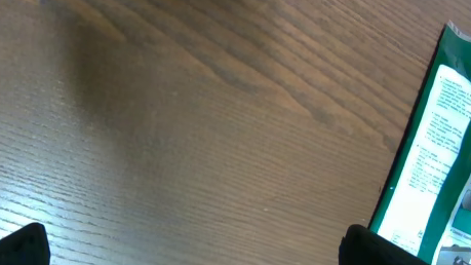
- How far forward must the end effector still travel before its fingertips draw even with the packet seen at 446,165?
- 0.195 m
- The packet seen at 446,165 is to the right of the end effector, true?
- Yep
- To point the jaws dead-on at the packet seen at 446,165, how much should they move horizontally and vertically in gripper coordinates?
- 0.242 m right, 0.102 m down
